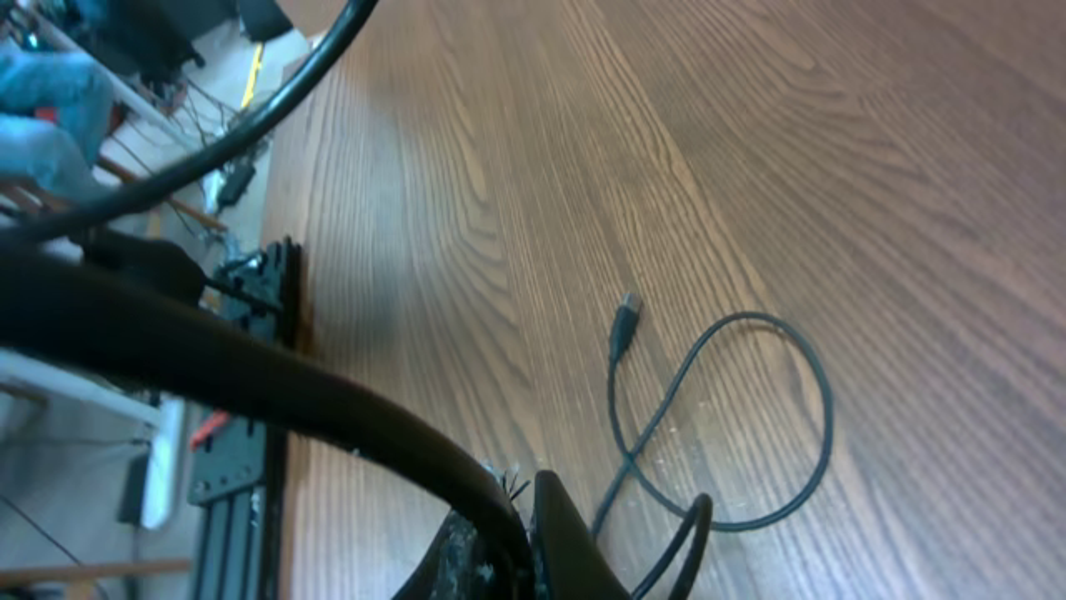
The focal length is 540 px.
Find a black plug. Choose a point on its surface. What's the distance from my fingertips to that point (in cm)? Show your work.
Where the fingertips would meet: pixel (527, 495), depth ~ 9.5 cm
Black plug: pixel (627, 315), depth ~ 36.2 cm
Ahead = object depth - fingertip depth = 36.2 - 9.5 = 26.7 cm
Right of the fingertips ~ 6.6 cm
Down from the fingertips ~ -2.2 cm
Total distance = sqrt(ahead**2 + right**2 + down**2) = sqrt(26.7**2 + 6.6**2 + (-2.2)**2) = 27.6 cm
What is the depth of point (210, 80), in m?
3.165
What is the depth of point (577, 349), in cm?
37.1
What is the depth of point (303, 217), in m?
0.576
